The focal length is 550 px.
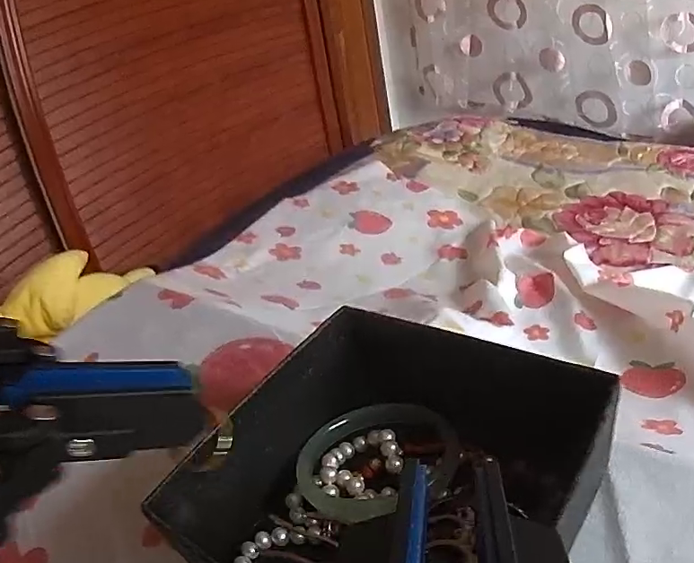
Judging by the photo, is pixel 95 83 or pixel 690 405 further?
pixel 95 83

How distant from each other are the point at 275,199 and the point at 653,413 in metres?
0.800

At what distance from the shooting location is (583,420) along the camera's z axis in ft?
0.596

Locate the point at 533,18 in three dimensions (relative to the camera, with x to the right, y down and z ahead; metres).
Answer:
(0.622, -0.967, 1.749)

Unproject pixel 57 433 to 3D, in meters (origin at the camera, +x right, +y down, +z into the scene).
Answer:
(-0.074, 0.035, 0.120)

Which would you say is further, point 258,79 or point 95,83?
point 258,79

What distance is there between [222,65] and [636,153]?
2.985 feet

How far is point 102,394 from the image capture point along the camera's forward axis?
5.38 inches

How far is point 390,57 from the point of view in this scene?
220.1cm

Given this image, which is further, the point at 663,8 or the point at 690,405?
the point at 663,8

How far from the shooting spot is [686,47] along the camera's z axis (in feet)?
4.796

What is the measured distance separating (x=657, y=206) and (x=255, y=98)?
843 mm

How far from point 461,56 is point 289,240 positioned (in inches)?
57.58

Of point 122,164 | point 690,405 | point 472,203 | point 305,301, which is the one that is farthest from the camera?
point 472,203

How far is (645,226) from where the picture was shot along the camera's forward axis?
0.877 m

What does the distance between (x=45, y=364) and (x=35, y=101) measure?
2.625 feet

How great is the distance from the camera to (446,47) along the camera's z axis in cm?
202.4

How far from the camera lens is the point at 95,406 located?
133 mm

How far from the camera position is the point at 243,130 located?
3.692 feet

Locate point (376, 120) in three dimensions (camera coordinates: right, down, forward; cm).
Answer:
(10.8, -68.2, 227.7)

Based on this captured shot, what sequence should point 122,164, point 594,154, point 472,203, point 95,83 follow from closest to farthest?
point 95,83, point 122,164, point 472,203, point 594,154

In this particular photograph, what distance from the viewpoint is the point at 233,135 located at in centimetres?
110.7

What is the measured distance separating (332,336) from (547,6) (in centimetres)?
189.4
